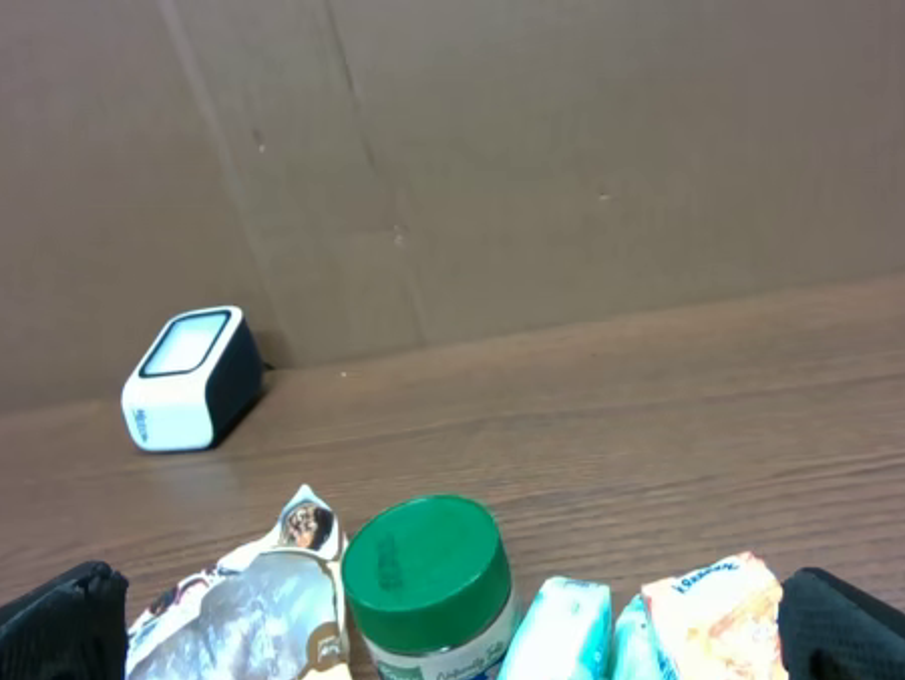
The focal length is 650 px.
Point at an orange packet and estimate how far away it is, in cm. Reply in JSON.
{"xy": [712, 604], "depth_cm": 24.9}
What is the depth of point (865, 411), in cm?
40.6
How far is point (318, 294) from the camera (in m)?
0.658
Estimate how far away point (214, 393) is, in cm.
56.3
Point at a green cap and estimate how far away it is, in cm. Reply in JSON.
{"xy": [427, 566], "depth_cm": 25.3}
